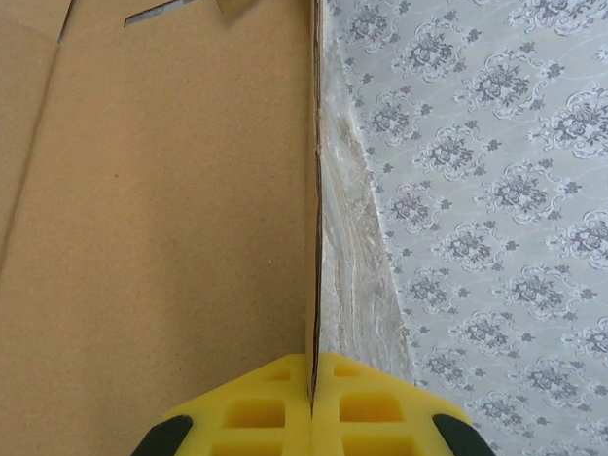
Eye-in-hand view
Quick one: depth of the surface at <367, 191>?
47.9 centimetres.

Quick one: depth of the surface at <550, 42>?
35.6 centimetres.

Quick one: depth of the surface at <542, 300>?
42.7 centimetres.

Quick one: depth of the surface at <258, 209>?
15.7 centimetres.

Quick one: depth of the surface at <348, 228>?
44.1 centimetres.

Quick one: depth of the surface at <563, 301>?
41.3 centimetres.

